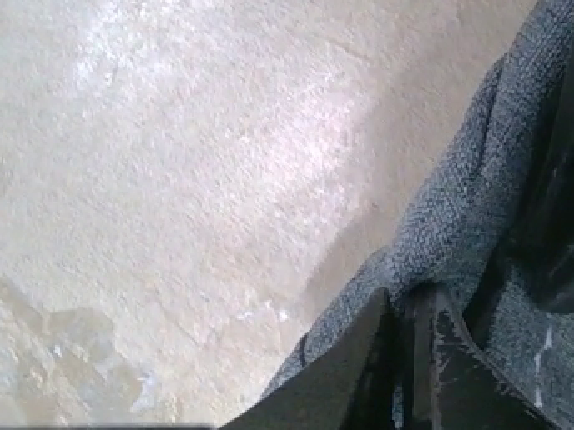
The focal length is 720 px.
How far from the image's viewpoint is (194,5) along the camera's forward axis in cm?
17.7

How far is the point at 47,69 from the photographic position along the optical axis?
0.191 meters

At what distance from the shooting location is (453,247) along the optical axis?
14.1 cm

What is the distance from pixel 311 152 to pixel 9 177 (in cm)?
7.9

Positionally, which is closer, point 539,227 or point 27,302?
point 539,227

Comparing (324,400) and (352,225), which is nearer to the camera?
(324,400)

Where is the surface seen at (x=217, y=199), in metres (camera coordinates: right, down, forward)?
(-0.017, -0.004, 0.195)

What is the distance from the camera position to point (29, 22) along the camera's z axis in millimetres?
187

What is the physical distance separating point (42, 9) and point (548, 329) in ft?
0.465

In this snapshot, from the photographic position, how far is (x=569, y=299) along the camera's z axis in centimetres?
14.2

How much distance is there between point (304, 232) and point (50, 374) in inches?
3.46

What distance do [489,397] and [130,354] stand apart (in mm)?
149

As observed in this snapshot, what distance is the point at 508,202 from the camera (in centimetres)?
14.5

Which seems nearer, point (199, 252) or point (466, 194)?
point (466, 194)

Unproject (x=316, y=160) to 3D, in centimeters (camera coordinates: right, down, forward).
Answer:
(0.8, -1.4, 18.5)

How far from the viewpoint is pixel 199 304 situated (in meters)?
0.208

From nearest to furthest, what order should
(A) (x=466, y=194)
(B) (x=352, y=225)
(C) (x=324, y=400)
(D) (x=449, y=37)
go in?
(C) (x=324, y=400)
(A) (x=466, y=194)
(D) (x=449, y=37)
(B) (x=352, y=225)

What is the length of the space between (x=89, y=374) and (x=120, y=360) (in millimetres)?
11

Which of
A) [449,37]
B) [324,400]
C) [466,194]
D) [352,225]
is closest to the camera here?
[324,400]

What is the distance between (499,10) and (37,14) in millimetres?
111

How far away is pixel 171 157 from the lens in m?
0.193

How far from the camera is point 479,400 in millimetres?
86

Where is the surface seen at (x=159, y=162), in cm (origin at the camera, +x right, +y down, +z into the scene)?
(-3.1, -1.4, 19.4)
